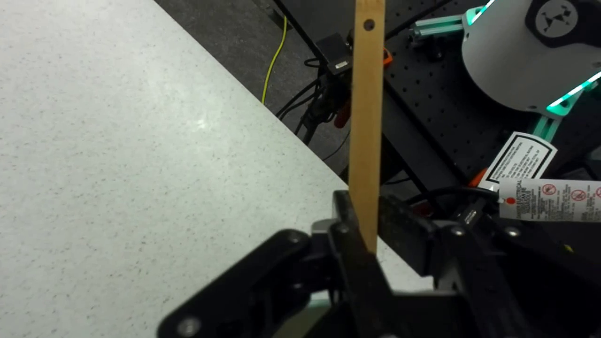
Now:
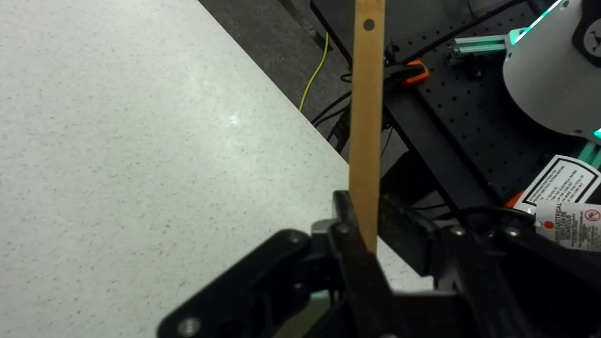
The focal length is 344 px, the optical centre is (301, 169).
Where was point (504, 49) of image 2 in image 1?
[462, 30]
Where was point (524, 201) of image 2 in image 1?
[487, 179]
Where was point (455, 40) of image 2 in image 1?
[415, 23]
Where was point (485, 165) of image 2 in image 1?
[450, 146]
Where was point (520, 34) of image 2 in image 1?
[476, 13]
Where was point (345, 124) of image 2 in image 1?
[314, 114]
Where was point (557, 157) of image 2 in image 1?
[514, 134]
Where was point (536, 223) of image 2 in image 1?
[499, 200]
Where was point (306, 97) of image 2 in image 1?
[269, 81]
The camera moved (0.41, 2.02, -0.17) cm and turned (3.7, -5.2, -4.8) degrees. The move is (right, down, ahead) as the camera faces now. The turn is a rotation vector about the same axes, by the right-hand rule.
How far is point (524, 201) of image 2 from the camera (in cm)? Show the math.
Match in image 1: (487, 179)
Lens distortion: small
Corrected for the turn = (487, 179) rotated by (-3.7, 5.2, 4.8) degrees = (528, 220)
Shift in y = 220 - 201 = 19 px
Pixels from centre = 220 - 169 = 51 px
Depth = (focal length * move down - pixels from centre * move ahead) / shift = (344 * 2.02 - 51 * (-0.17)) / 19 = (694.88 - (-8.67)) / 19 = 703.55 / 19 = 37.0 cm
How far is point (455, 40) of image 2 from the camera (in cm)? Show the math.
Match in image 1: (415, 23)
Lens distortion: small
Corrected for the turn = (415, 23) rotated by (-3.7, 5.2, 4.8) degrees = (459, 55)
Shift in y = 55 - 40 = 15 px
Pixels from centre = 55 - 169 = -114 px
Depth = (focal length * move down - pixels from centre * move ahead) / shift = (344 * 2.02 - (-114) * (-0.17)) / 15 = (694.88 - 19.38) / 15 = 675.5 / 15 = 45.0 cm
